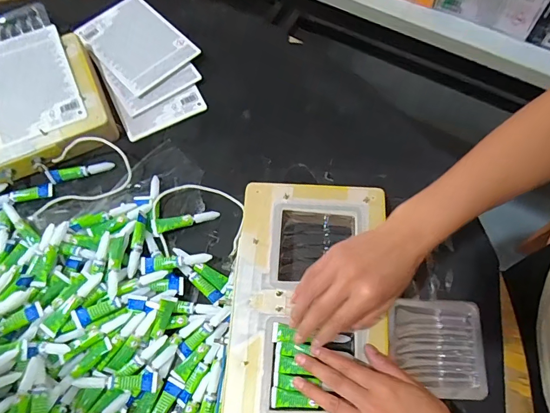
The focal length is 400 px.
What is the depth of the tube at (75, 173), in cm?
52.5
